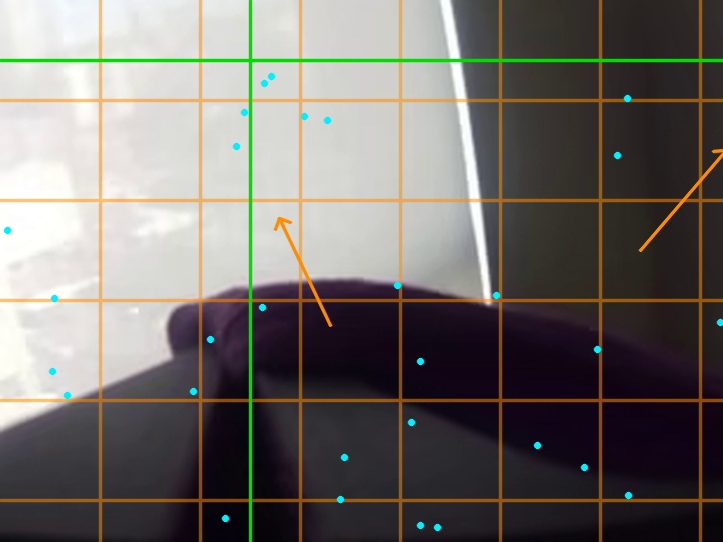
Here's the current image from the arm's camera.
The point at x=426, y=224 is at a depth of 1.30 meters.
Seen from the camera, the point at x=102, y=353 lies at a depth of 0.87 meters.
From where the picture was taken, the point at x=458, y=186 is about 1.36 meters away.
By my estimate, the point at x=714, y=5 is 1.84 meters from the camera.
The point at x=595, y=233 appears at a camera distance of 1.80 meters.
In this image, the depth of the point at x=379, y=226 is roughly 1.21 meters.
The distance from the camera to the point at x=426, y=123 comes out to 1.29 meters.
